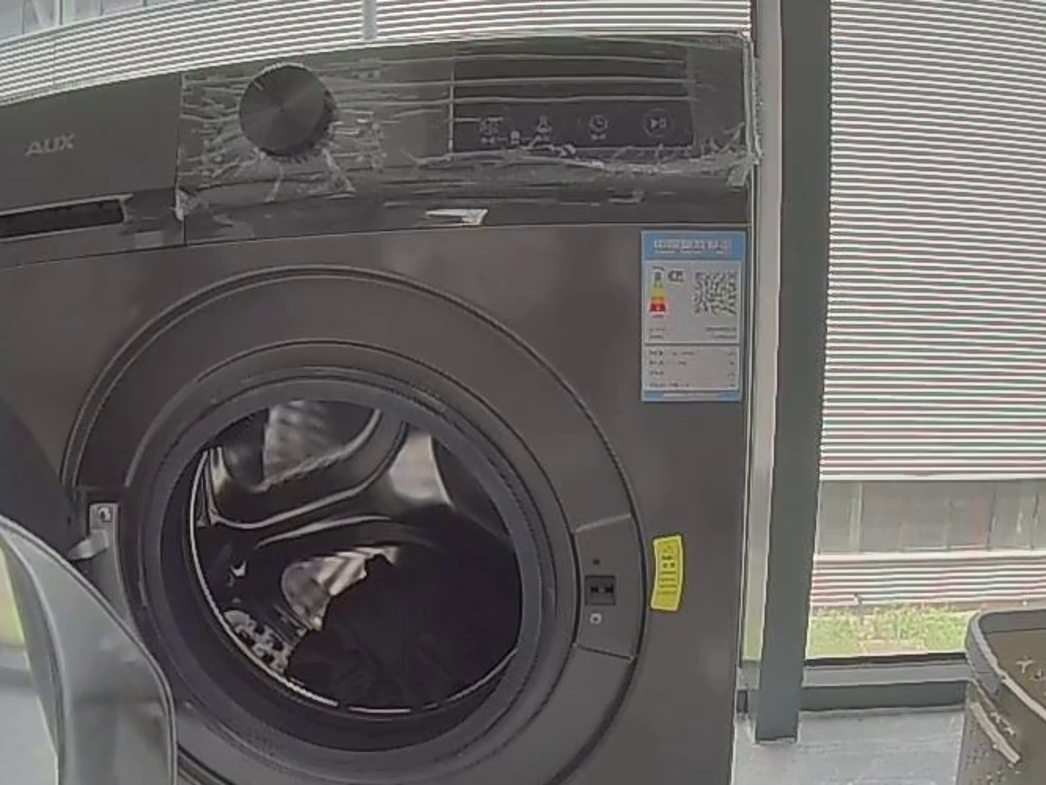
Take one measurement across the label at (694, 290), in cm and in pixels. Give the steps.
Actual size: about 10.8 cm
Edges: (694, 230), (694, 400)
Size in the image = 400 - 230 = 170 px
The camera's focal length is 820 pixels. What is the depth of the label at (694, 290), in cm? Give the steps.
Depth = focal length * actual size / size in the image = 820 * 10.8 / 170 = 52.1 cm
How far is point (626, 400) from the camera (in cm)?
52.6
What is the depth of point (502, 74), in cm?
47.1
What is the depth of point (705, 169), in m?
0.477
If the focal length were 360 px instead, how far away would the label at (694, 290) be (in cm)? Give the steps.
Depth = focal length * actual size / size in the image = 360 * 10.8 / 170 = 22.9 cm
